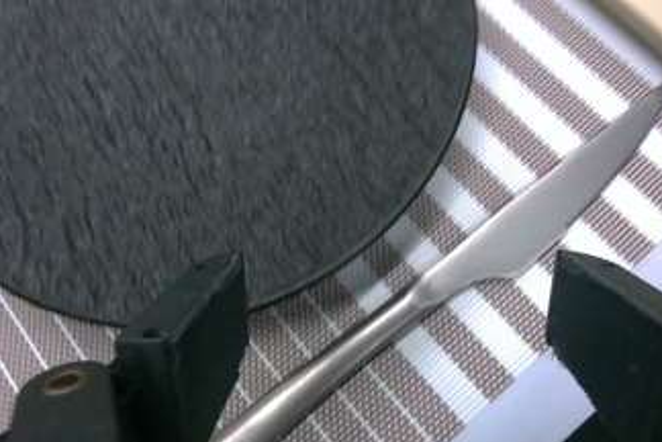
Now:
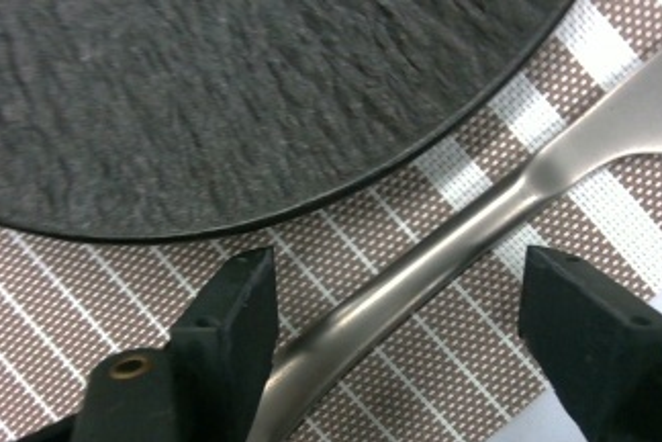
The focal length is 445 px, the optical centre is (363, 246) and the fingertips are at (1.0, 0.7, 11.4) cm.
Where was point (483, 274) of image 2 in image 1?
[388, 361]
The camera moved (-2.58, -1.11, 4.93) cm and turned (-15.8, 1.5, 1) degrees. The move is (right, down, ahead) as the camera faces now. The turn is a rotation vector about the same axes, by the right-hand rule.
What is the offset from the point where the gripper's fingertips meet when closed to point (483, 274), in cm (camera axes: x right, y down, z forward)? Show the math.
Same point in image 1: (388, 361)
Lens distortion: small
Corrected for the turn = (388, 361) rotated by (15.8, -1.5, -1) degrees = (377, 235)
Shift in x = 377 - 483 = -106 px
Pixels from centre = 377 - 363 = 14 px
Depth = (focal length × move right - pixels from centre × move ahead) / shift = (445 × (-2.58) - 14 × 4.93) / (-106) = (-1148.1 - 69.02) / (-106) = -1217.12 / (-106) = 11.5 cm
Right of the camera = (x - centre x) × depth / focal length = (483 - 363) × 11.5 / 445 = 3.1 cm
Down from the camera = (y - centre y) × depth / focal length = (274 - 246) × 11.5 / 445 = 0.7 cm
Offset = (right, down, depth) - fingertips = (3.1, 0.7, 11.5) - (1.0, 0.7, 11.4) = (2.1, 0.0, 0.1) cm
Is that point where the fingertips would close? maybe
